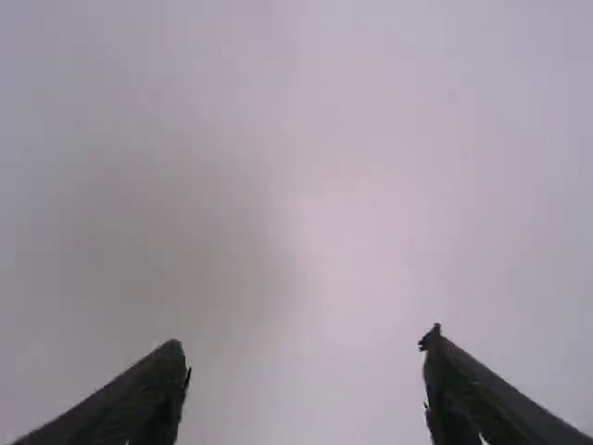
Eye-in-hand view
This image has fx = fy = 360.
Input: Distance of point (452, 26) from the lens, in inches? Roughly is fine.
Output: 9 in
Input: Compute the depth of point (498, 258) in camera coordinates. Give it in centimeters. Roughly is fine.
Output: 23 cm
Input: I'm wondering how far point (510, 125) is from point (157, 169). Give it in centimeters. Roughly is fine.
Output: 21 cm
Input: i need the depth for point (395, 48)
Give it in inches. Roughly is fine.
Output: 8 in
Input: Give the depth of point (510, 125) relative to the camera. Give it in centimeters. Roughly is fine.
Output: 23 cm
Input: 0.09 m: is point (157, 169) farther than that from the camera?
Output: Yes
